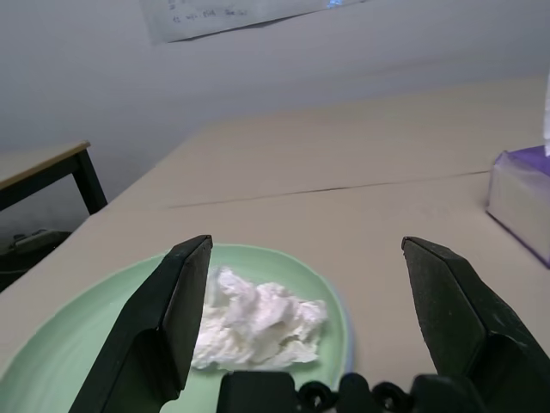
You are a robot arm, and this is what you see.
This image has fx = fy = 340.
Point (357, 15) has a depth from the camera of 46.0 inches.
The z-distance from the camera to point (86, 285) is 12.4 inches.
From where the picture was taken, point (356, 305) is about 9.3 inches away.
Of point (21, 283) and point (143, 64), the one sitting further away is point (143, 64).
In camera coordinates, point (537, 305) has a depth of 8.3 inches.
